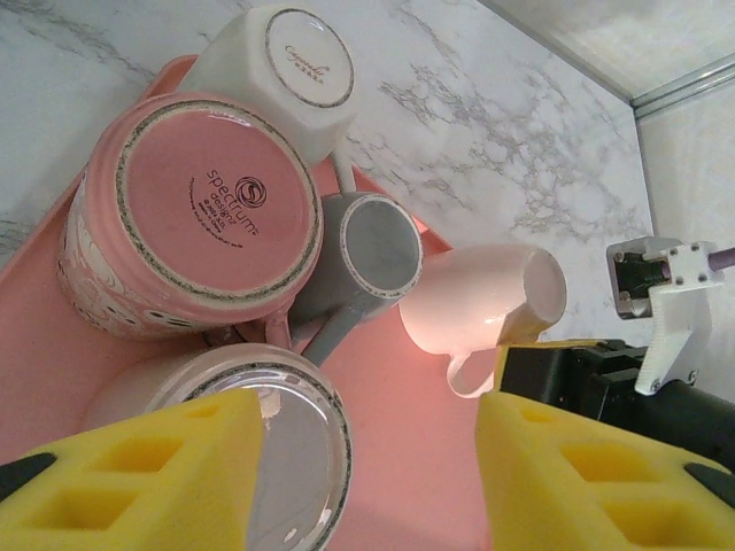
Query: How much should the hand move in the plane normal to the approach direction to point right at the pink mug @ (195,224)? In centimeters, please.
Result: left: 6.0 cm / up: 1.2 cm
Query: how far do the fingers have to go forward to get to the white mug @ (484,297)
In centimeters, please.
Result: 18.5 cm
Query: Say whether the arm needs to shift left or right to align with the white mug @ (484,297).
Result: right
Query: How far should I advance the hand so its fingertips are level with the pink mug @ (195,224)? In centimeters, please.
Result: 7.1 cm
